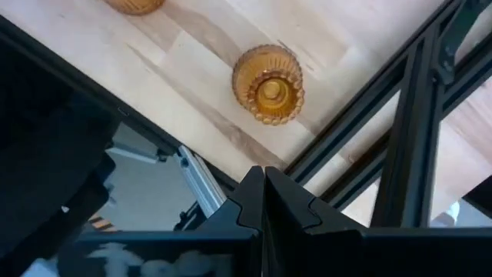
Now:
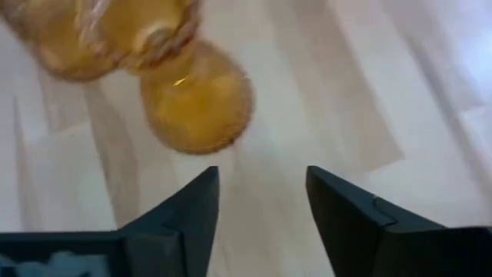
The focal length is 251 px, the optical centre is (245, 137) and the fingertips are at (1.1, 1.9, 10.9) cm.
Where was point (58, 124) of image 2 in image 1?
[165, 43]
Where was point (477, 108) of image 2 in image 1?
out of view
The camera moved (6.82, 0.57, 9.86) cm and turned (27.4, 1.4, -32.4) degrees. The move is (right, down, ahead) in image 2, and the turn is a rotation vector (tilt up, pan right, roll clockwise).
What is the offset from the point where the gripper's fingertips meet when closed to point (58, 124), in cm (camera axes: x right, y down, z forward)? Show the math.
Same point in image 1: (165, 43)
Lens distortion: small
With the camera's turn undone = (165, 43) rotated by (-27.4, -1.4, 32.4) degrees = (192, 134)
Parallax in x = 192 − 58 = 134 px
Pixels from centre = 192 − 245 = -53 px
Depth = (focal length × move right − pixels from centre × move ahead) ÷ parallax = (251 × 6.82 − (-53) × 9.86) ÷ 134 = (1711.82 − (-522.58)) ÷ 134 = 2234.4 ÷ 134 = 16.7 cm
Right of the camera = (x − centre x) × depth ÷ focal length = (58 − 245) × 16.7 ÷ 251 = -12.4 cm
Down from the camera = (y − centre y) × depth ÷ focal length = (124 − 137) × 16.7 ÷ 251 = -0.9 cm
Offset = (right, down, depth) − fingertips = (-12.4, -0.9, 16.7) − (1.1, 1.9, 10.9) = (-13.5, -2.8, 5.8) cm
Would the fingertips close on that exact spot? no
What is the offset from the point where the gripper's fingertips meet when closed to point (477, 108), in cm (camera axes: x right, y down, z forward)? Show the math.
Same point in image 1: out of view, so can't triangulate
Depth ≈ 15.3 cm
Right of the camera ≈ 14.4 cm
Down from the camera ≈ -1.8 cm
Offset = (right, down, depth) − fingertips = (14.4, -1.8, 15.3) − (1.1, 1.9, 10.9) = (13.3, -3.7, 4.4) cm
Would the fingertips close on that exact spot? no
